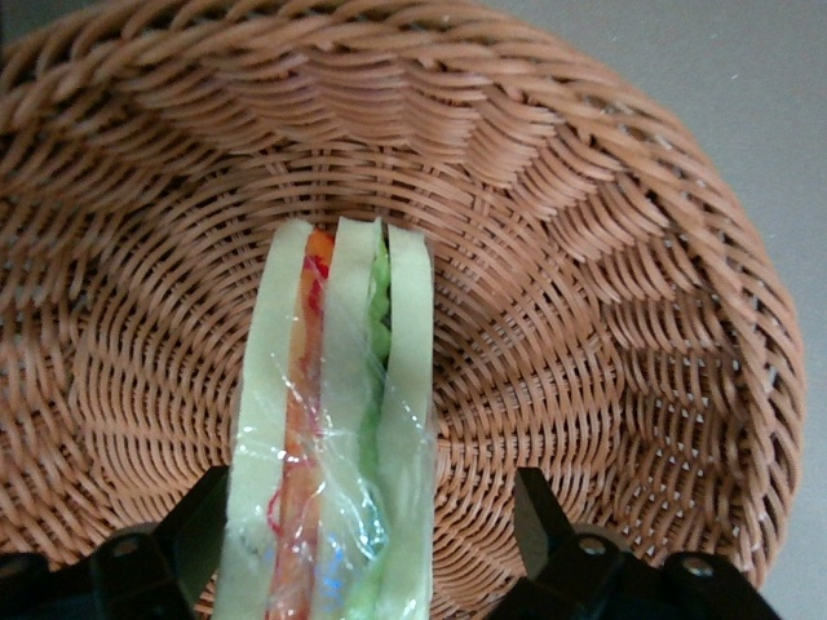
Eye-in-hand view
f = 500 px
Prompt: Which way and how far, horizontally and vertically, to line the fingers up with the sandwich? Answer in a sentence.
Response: Go 8 mm to the left and 30 mm up.

